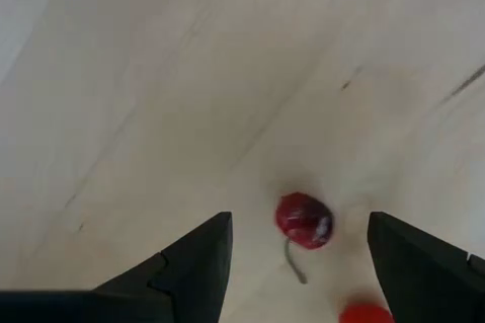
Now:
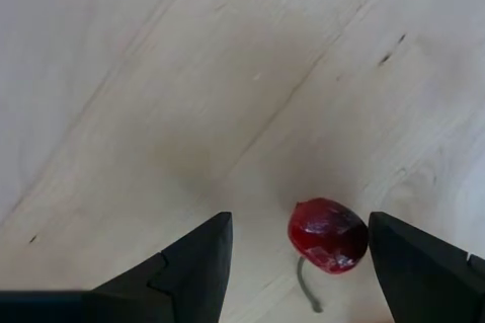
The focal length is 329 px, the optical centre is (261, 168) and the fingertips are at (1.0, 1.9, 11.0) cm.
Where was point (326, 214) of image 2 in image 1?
[303, 204]
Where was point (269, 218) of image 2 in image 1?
[260, 208]
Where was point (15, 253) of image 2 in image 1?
[67, 239]
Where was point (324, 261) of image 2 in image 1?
[302, 240]
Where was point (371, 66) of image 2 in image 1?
[336, 89]
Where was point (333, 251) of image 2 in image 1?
[309, 232]
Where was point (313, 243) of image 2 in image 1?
[293, 226]
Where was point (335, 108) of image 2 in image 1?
[309, 122]
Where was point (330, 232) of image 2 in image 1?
[306, 217]
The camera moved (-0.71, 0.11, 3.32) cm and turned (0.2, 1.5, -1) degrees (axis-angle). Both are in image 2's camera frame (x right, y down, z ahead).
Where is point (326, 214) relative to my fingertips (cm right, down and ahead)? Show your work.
In image 1: (303, 204)
Lens distortion: small
Corrected for the turn = (303, 204) rotated by (-0.2, -1.5, 1) degrees = (294, 206)
Parallax in x = 294 − 326 = -32 px
Pixels from centre = 294 − 261 = 33 px
Depth = (focal length × move right − pixels from centre × move ahead) ÷ parallax = (329 × (-0.71) − 33 × 3.32) ÷ (-32) = (-233.59 − 109.56) ÷ (-32) = -343.15 ÷ (-32) = 10.7 cm
Right of the camera = (x − centre x) × depth ÷ focal length = (326 − 261) × 10.7 ÷ 329 = 2.1 cm
Down from the camera = (y − centre y) × depth ÷ focal length = (214 − 168) × 10.7 ÷ 329 = 1.5 cm
Offset = (right, down, depth) − fingertips = (2.1, 1.5, 10.7) − (1.0, 1.9, 11.0) = (1.1, -0.4, -0.3) cm
Between the fingers? yes
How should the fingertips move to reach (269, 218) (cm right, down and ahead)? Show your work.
In image 1: (260, 208)
Lens distortion: small
Corrected for the turn = (260, 208) rotated by (-0.2, -1.5, 1) degrees = (251, 209)
Parallax in x = 251 − 269 = -18 px
Pixels from centre = 251 − 261 = -10 px
Depth = (focal length × move right − pixels from centre × move ahead) ÷ parallax = (329 × (-0.71) − (-10) × 3.32) ÷ (-18) = (-233.59 − (-33.2)) ÷ (-18) = -200.39 ÷ (-18) = 11.1 cm
Right of the camera = (x − centre x) × depth ÷ focal length = (269 − 261) × 11.1 ÷ 329 = 0.3 cm
Down from the camera = (y − centre y) × depth ÷ focal length = (218 − 168) × 11.1 ÷ 329 = 1.7 cm
Offset = (right, down, depth) − fingertips = (0.3, 1.7, 11.1) − (1.0, 1.9, 11.0) = (-0.7, -0.2, 0.1) cm
Between the fingers? yes
